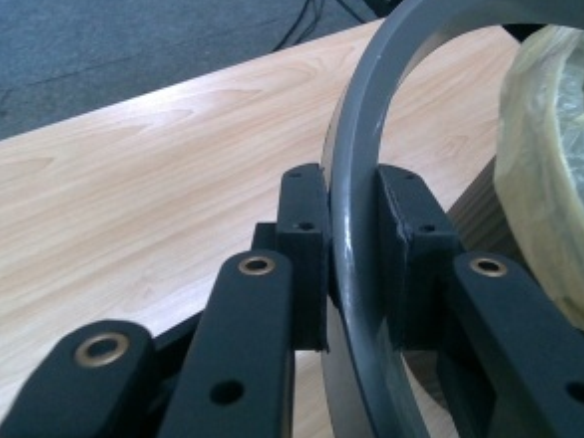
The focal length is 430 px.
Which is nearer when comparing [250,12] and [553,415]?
[553,415]

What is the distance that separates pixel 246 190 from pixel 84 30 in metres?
1.182

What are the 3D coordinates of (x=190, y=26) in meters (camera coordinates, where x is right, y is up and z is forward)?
(-0.326, 0.623, 1.415)

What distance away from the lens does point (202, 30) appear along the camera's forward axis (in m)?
1.419

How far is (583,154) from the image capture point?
174mm

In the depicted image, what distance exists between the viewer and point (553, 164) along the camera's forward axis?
0.165 m

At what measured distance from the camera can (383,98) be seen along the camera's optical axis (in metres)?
0.112

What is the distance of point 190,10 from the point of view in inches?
57.08

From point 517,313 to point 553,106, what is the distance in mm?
154

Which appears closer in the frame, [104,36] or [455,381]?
[455,381]

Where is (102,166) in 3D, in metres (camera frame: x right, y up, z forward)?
(-0.182, 0.051, 0.431)

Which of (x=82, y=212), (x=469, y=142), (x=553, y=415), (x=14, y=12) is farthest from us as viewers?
(x=14, y=12)

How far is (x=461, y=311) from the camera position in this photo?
0.225 ft

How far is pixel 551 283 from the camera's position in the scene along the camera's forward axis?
17.3cm

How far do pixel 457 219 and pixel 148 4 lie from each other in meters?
1.444

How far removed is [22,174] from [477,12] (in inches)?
16.23

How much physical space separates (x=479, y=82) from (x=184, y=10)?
1.170 meters

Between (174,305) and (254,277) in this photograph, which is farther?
(174,305)

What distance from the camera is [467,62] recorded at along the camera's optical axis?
1.963ft

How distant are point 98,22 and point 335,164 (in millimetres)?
1508

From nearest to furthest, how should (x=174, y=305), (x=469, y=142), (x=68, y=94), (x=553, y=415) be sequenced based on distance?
1. (x=553, y=415)
2. (x=174, y=305)
3. (x=469, y=142)
4. (x=68, y=94)

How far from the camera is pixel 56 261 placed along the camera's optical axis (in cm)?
38.2

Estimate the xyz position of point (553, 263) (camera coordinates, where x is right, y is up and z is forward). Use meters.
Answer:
(0.107, -0.018, 0.169)
